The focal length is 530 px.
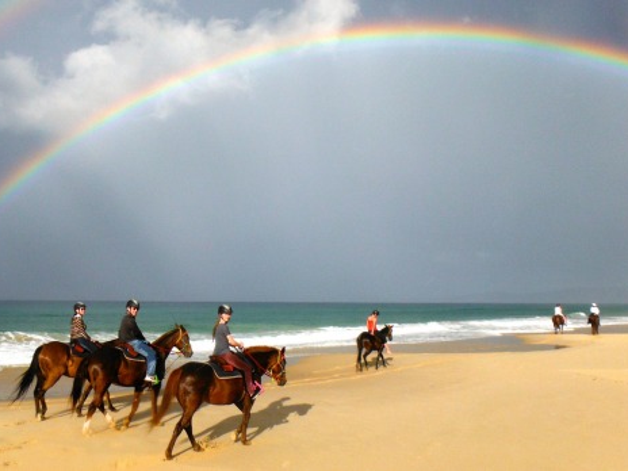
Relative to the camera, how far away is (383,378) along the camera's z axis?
1749 cm

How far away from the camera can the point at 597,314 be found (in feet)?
124

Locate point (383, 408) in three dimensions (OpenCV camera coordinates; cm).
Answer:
(158, 396, 1217)

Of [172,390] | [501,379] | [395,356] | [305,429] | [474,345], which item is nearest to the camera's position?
[172,390]

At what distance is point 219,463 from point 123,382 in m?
3.31

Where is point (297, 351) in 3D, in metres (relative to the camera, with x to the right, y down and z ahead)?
(-0.99, 6.64, 30.14)

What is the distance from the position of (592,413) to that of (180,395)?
8299 millimetres

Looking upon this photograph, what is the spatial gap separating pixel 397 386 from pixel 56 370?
9232 mm

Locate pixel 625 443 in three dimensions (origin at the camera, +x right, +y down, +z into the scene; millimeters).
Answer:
(5140, 3441, 9018)

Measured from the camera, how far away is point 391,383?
16.2m

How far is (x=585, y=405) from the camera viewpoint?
11764mm

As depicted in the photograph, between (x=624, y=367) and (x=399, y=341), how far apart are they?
2033 centimetres

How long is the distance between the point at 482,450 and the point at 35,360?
950cm

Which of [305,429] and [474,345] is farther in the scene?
[474,345]

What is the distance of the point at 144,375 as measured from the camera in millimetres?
10589

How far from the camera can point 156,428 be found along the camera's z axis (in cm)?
1030

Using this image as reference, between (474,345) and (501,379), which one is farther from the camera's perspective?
(474,345)

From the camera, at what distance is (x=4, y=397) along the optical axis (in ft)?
47.5

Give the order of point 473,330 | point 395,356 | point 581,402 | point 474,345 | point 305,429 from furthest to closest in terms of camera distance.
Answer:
point 473,330 > point 474,345 > point 395,356 > point 581,402 > point 305,429

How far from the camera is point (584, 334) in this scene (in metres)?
39.8

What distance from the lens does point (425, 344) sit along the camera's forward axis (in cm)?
3469

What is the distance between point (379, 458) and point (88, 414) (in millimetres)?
5458

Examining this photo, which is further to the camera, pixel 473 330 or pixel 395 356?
pixel 473 330
